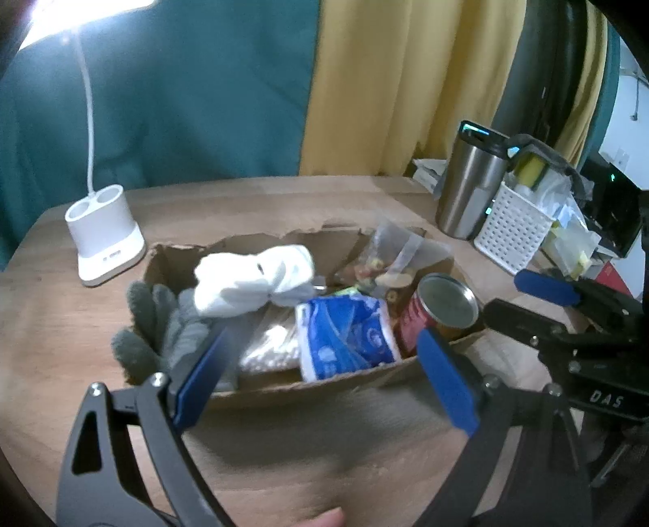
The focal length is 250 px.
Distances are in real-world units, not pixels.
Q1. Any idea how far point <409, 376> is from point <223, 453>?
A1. 15 cm

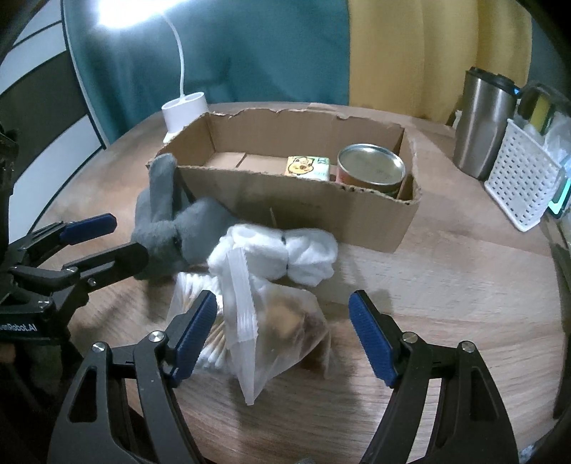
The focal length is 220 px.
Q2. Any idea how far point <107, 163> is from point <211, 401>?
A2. 53 cm

